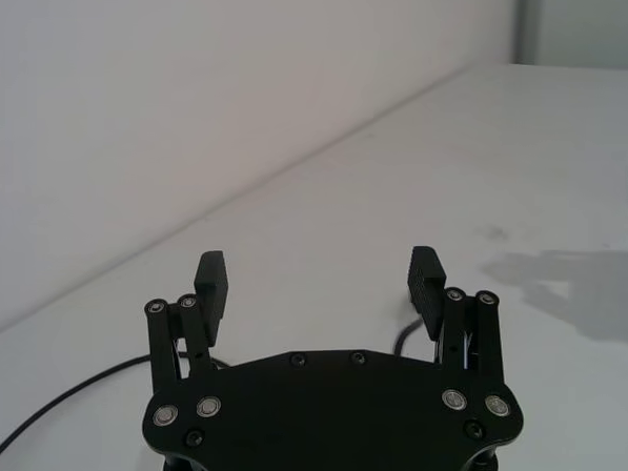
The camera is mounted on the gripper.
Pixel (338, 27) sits 21.9 inches from the camera.
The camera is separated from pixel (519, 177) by 17.9 inches.
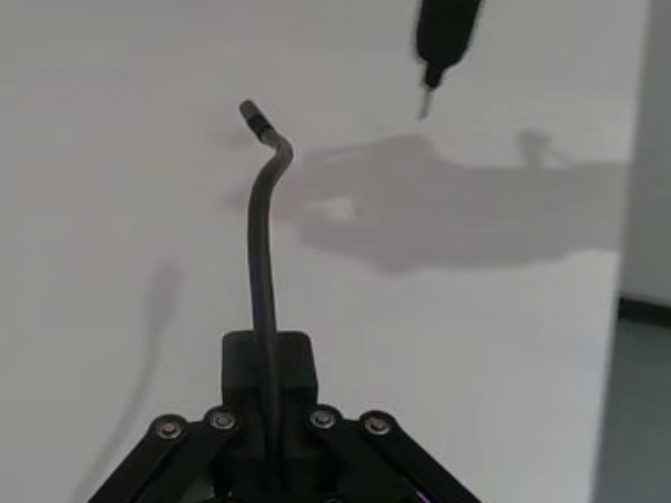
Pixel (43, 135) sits 15.6 inches from the camera.
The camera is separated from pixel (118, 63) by 17.5 inches.
